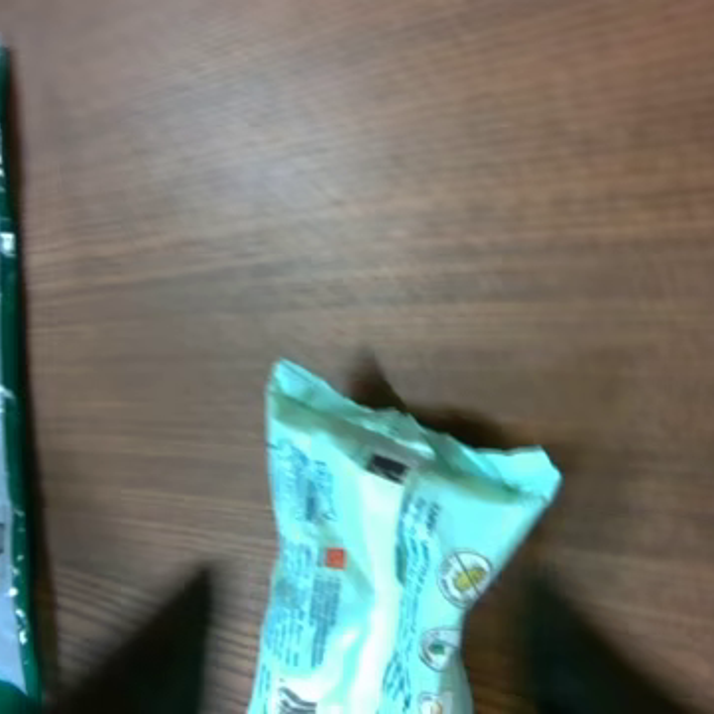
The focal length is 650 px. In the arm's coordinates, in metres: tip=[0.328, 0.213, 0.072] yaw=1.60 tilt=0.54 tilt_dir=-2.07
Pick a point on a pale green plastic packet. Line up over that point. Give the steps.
Pale green plastic packet: pixel (407, 508)
Spot straight below the gripper: (496, 465)
Gap right in the image ≈ -0.015 m
Gap up in the image ≈ -0.008 m
Image right, in the arm's axes = (cos(yaw), sin(yaw)) = (cos(1.60), sin(1.60)) = (-0.029, 1.000)
Image up, in the arm's axes = (-sin(yaw), cos(yaw)) = (-1.000, -0.029)
Move = gap right × image right + gap up × image up = -0.015 × (-0.029, 1.000) + (-0.008) × (-1.000, -0.029) = (0.008, -0.015) m
Goal = tip + move = (0.328, 0.213) + (0.008, -0.015) = (0.336, 0.198) m
Length of the move = √(0.008² + (-0.015)²) = 0.017 m
Lined up before moving (within 0.02 m)? 0.017 < 0.02, so yes
